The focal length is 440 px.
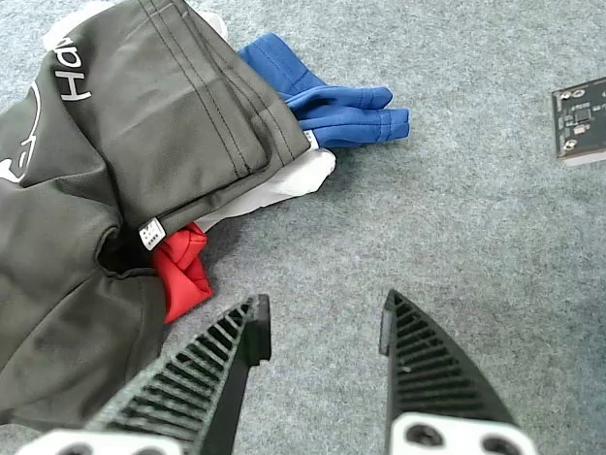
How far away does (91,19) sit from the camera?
0.28 m

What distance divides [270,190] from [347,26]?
158 mm

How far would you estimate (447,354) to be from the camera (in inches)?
3.89

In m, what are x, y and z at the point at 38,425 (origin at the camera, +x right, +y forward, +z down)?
(-0.145, 0.239, 0.109)

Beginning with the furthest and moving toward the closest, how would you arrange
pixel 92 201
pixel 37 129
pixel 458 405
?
pixel 37 129 > pixel 92 201 > pixel 458 405

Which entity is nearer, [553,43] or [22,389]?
[22,389]

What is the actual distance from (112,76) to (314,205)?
0.14 m

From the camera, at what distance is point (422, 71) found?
314 mm

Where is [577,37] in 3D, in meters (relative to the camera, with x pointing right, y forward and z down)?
(0.193, 0.315, -0.134)

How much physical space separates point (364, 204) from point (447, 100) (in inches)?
3.75

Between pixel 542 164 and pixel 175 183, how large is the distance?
225mm

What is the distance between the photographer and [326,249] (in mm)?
275

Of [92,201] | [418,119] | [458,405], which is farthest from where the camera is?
[418,119]

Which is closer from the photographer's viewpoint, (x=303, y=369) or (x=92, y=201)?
(x=92, y=201)

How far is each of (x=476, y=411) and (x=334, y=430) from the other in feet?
0.58

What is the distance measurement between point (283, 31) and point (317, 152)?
0.14 meters

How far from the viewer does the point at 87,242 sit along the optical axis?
0.652 feet

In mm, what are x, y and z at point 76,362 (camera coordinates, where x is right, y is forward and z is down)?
(-115, 222, 68)

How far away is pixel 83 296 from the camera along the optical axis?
0.690ft

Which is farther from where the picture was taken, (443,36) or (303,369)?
(443,36)

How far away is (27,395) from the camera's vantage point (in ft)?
0.72

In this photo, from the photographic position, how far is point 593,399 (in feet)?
0.78

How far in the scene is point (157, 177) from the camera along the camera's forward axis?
0.773ft
